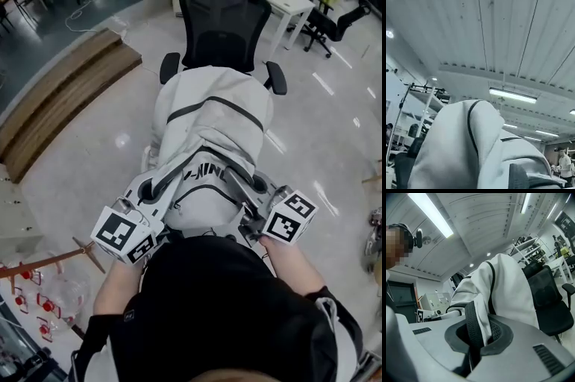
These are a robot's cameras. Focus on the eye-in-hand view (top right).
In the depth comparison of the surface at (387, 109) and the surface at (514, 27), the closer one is the surface at (514, 27).
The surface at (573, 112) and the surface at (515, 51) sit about two hundred fourteen centimetres from each other.
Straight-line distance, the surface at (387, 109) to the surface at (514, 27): six hundred fifty-eight centimetres.
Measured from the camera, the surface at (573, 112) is two hundred fifty-six centimetres away.
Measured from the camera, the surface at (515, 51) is two hundred twenty-three centimetres away.
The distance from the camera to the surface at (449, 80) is three hundred ninety-seven centimetres.
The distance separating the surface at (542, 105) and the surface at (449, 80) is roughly three hundred fourteen centimetres.
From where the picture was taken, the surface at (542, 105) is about three hundred fifty-nine centimetres away.
